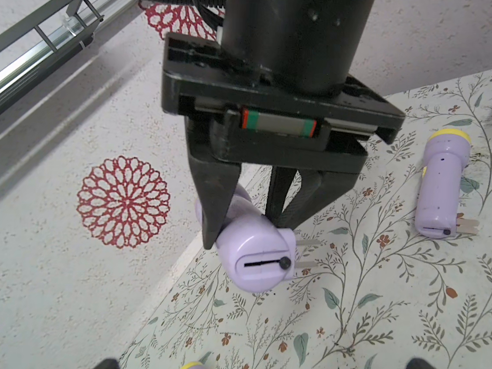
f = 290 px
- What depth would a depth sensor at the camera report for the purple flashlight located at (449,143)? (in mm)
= 333
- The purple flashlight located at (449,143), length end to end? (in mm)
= 126
